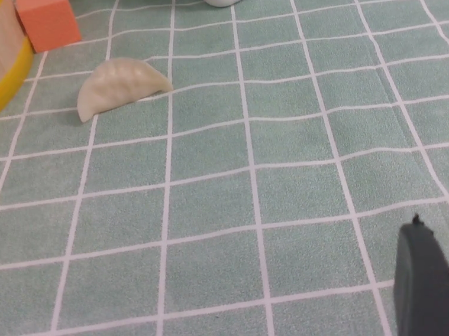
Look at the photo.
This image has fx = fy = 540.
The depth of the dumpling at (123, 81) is 0.343 m.
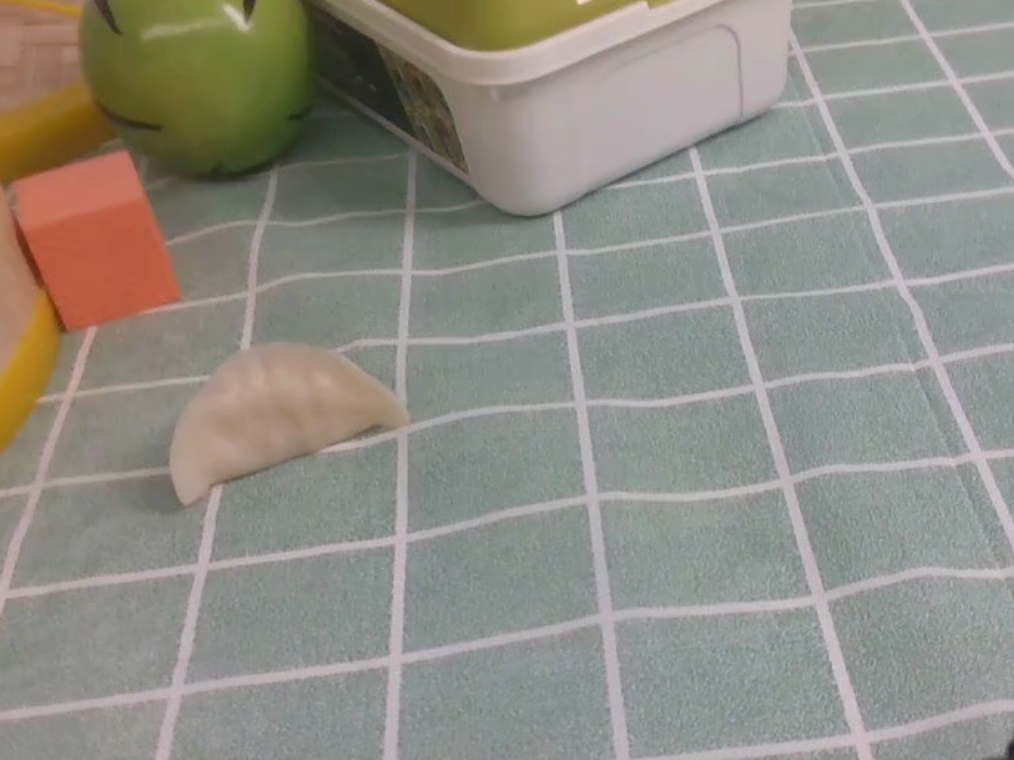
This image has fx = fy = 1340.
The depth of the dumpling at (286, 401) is 0.343 m.
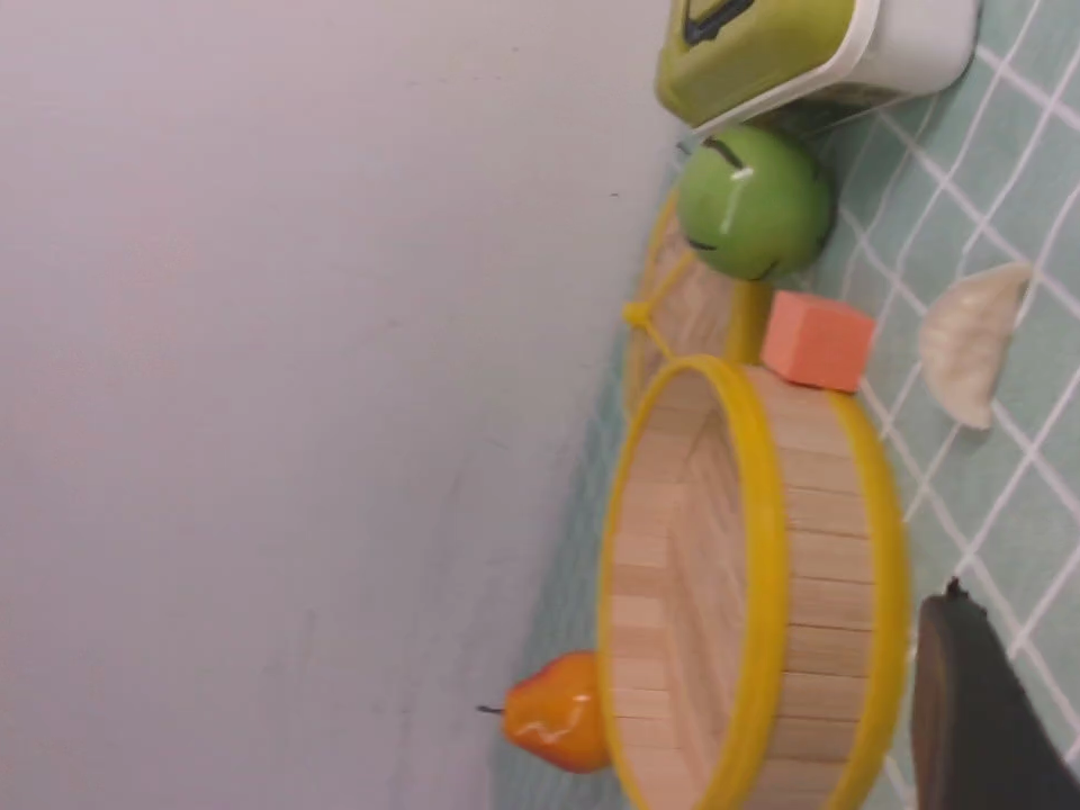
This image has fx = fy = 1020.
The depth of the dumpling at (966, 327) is 0.358 m.
